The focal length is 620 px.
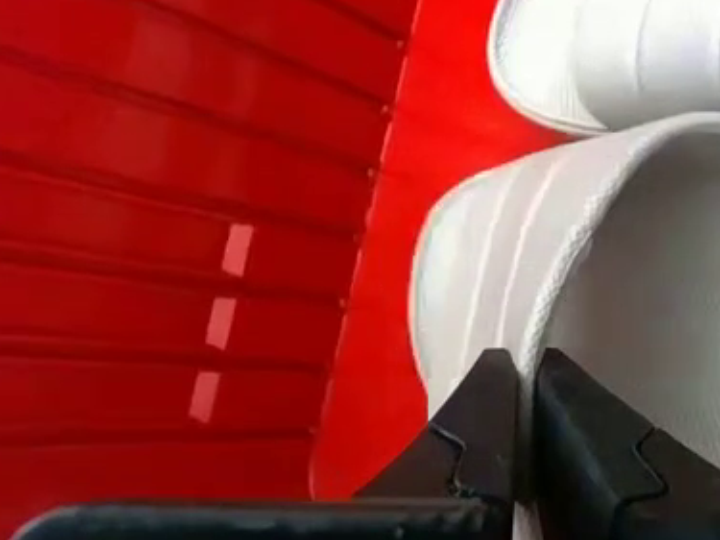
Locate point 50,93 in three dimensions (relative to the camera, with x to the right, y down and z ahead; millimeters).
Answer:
(-101, -59, 225)

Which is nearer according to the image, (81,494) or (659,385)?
(659,385)

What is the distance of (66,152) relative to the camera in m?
0.230

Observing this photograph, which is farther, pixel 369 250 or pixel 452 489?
pixel 369 250

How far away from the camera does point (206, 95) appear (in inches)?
9.87

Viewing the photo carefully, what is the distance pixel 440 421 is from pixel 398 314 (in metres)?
0.199

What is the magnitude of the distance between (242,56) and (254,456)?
16.8cm

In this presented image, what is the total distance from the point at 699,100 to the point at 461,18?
17.1 cm

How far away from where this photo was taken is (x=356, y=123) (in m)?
0.286

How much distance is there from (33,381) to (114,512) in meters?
0.225

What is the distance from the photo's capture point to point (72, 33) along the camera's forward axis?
0.739 ft

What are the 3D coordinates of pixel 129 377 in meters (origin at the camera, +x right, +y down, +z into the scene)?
(-0.086, 0.041, 0.254)

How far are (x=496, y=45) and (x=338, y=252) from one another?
4.92 inches

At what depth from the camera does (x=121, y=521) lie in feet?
0.121

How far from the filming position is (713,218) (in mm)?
122

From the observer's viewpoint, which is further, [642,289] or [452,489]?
[642,289]

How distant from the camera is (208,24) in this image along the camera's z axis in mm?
247

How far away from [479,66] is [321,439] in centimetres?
18.2

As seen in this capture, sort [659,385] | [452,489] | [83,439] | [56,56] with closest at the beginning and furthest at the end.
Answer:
[452,489], [659,385], [56,56], [83,439]

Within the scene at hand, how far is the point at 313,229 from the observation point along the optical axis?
28.3 centimetres

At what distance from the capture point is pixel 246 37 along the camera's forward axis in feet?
0.836

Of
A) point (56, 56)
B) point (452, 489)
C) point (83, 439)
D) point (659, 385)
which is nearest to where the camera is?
point (452, 489)

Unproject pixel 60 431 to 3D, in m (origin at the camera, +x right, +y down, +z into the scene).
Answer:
(-0.106, 0.058, 0.244)
